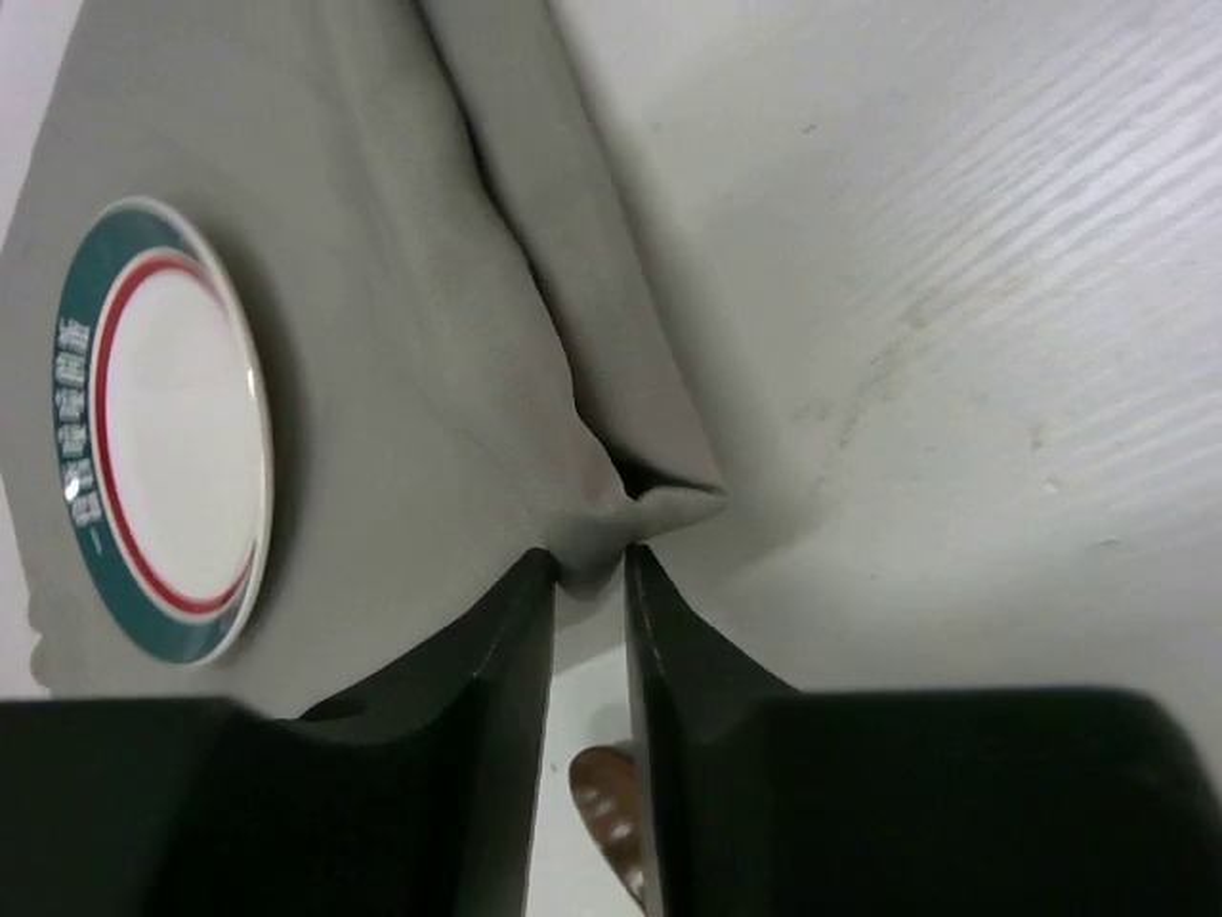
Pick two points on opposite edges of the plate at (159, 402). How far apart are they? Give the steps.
Physical size ~ 19.3 cm
Edge pixels: (130, 198), (193, 664)
Size in the image = sqrt((193 - 130)**2 + (664 - 198)**2) = 470 px
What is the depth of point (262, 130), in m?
0.266
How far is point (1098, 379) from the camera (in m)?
0.140
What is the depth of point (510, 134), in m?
0.198
